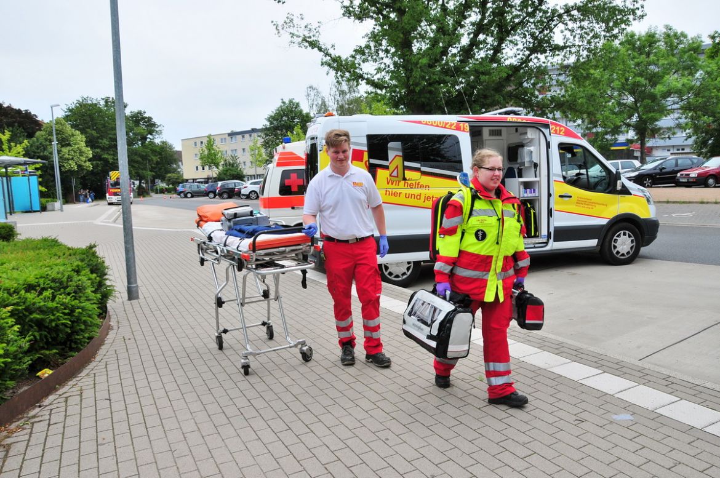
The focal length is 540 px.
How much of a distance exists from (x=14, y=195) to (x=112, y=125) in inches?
1656

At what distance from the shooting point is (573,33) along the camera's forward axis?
19.3 metres

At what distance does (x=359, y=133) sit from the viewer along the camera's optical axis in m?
7.82

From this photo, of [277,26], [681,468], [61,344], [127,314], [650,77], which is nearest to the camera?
[681,468]

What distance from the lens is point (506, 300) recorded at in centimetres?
382

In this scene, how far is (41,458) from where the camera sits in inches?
132

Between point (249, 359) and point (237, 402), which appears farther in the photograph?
point (249, 359)

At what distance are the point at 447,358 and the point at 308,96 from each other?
190 feet

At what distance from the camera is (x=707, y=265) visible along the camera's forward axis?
30.3ft

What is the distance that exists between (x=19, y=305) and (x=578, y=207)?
26.5 ft

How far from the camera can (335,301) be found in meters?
4.81

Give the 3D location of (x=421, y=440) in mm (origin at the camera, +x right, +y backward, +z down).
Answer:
(387, -3447, 1273)

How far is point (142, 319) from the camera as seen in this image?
6742 mm

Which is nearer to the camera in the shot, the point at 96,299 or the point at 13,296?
the point at 13,296

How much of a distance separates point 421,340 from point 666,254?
8695 mm

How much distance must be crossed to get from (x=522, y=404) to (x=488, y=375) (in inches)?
11.9

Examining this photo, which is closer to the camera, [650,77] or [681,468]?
[681,468]

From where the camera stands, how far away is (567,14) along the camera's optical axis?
62.3ft

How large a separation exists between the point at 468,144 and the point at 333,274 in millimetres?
4497

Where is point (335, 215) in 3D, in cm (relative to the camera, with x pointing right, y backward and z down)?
(-20, -459, -20)

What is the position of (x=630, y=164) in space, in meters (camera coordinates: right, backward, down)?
(15.48, -31.19, -4.26)

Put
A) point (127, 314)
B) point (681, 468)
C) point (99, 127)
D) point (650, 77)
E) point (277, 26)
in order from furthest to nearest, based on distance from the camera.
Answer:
point (99, 127)
point (650, 77)
point (277, 26)
point (127, 314)
point (681, 468)

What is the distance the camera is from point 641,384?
421 centimetres
